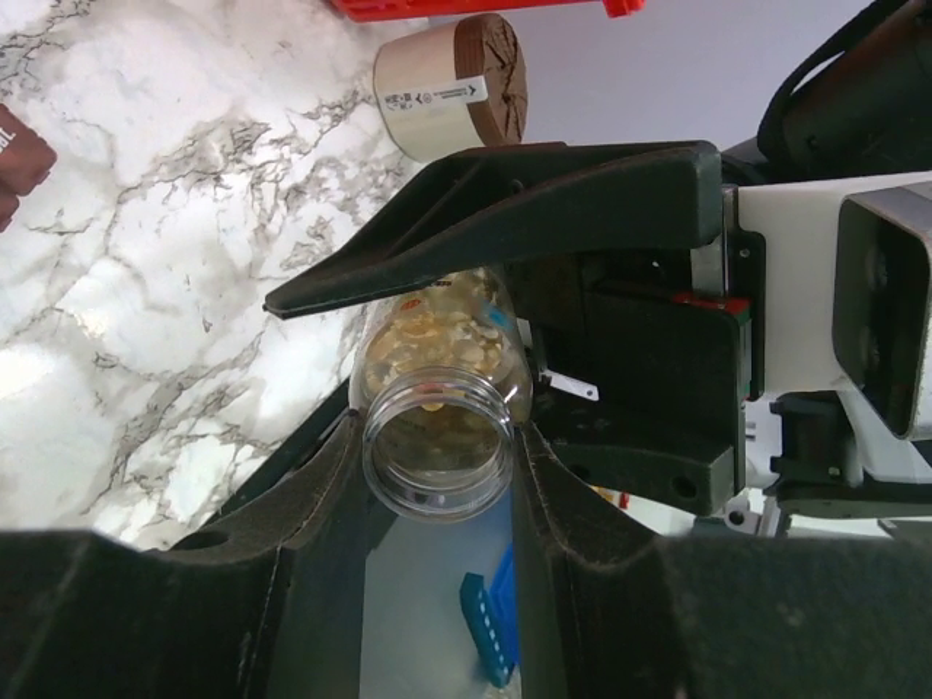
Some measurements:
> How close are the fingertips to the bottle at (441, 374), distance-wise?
About 2.0cm.
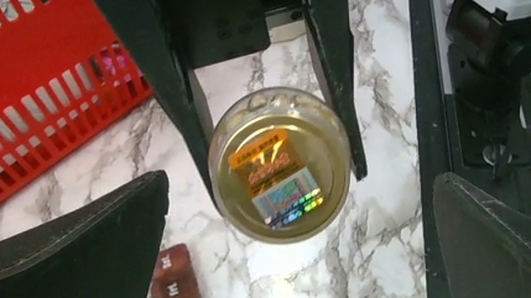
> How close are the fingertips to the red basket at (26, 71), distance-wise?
About 41.4cm.
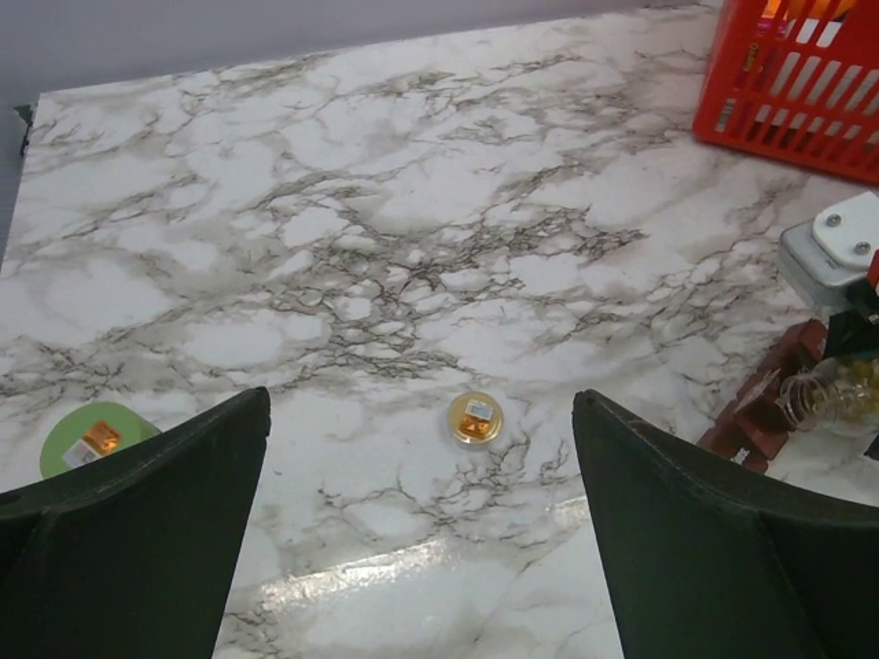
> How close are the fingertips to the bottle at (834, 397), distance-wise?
About 30.8cm.
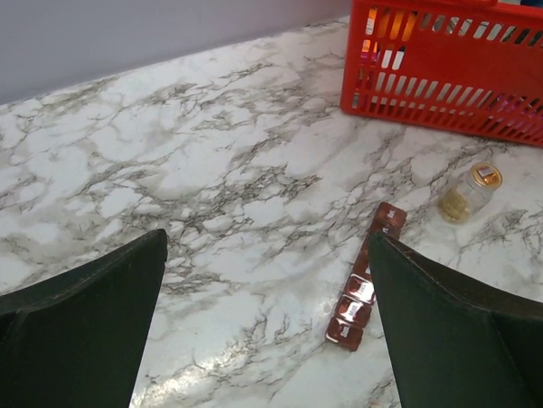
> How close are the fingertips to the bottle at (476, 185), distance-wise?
About 38.1cm.
